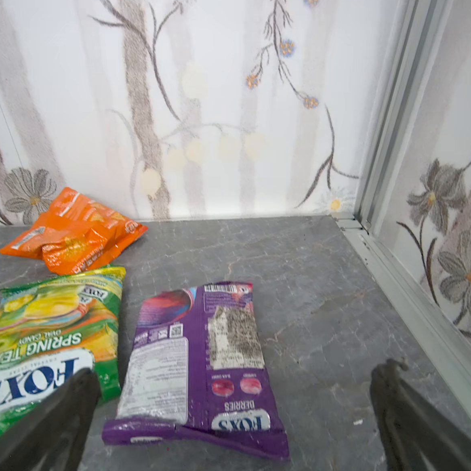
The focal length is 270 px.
What is the current distance between the fingertips and the green packet at pixel x=53, y=332? 23.2cm
Determine the lateral and vertical displacement of the end effector required to align it with the bag at pixel x=195, y=392 in the end effector's frame. left: 2.7cm, down: 11.5cm
How far are you from the orange packet at pixel x=80, y=234? Measure from the fingertips. 34.2cm
